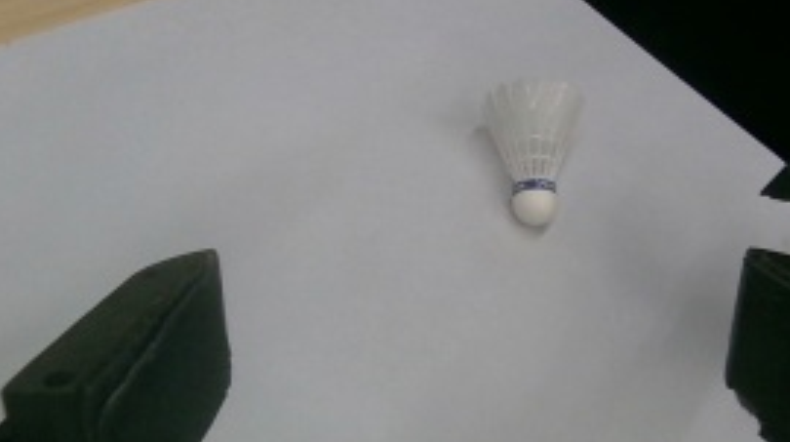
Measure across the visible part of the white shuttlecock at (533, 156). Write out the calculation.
True size: about 8.3 cm
Endpoints: (533, 80), (533, 223)
Apparent size = 223 - 80 = 143 px
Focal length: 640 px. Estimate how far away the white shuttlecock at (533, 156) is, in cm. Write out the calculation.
Depth = focal length * true size / apparent size = 640 * 8.3 / 143 = 37.1 cm
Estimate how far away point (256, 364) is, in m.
0.29
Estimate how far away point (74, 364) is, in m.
0.07
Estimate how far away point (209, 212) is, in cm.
31.9
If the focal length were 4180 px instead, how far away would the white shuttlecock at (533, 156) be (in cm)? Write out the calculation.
Depth = focal length * true size / apparent size = 4180 * 8.3 / 143 = 242.6 cm
